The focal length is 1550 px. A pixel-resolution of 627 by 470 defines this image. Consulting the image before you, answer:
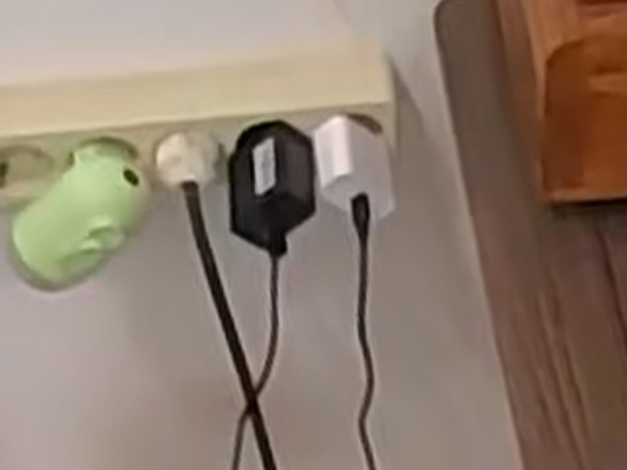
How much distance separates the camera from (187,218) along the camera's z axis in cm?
87.3

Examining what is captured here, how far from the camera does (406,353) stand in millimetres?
1015

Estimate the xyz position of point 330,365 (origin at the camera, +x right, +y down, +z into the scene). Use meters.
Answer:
(0.012, 0.086, 1.040)

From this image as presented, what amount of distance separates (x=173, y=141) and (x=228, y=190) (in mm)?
40

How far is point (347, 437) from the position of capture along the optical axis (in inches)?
42.23

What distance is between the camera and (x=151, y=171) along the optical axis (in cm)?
85.6

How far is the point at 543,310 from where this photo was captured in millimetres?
680

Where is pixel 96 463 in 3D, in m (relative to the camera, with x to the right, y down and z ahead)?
(-0.155, 0.165, 1.160)

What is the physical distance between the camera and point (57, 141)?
86.2cm

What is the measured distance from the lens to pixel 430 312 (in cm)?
99.0

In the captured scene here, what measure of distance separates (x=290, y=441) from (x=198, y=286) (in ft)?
0.636

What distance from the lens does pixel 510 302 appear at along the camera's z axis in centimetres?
69.0

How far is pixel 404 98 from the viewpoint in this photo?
0.904 metres

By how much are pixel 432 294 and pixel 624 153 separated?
30.9 cm

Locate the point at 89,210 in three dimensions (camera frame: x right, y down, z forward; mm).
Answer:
(-117, -13, 837)
